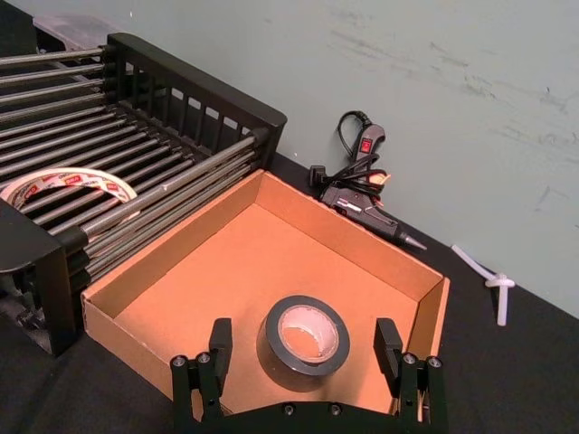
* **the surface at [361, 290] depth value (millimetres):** 324
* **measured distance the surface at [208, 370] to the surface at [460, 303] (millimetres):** 288
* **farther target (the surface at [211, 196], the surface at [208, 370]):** surface at [211, 196]
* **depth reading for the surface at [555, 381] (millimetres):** 312
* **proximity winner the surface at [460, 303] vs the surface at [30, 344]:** surface at [30, 344]
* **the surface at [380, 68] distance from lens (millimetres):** 362
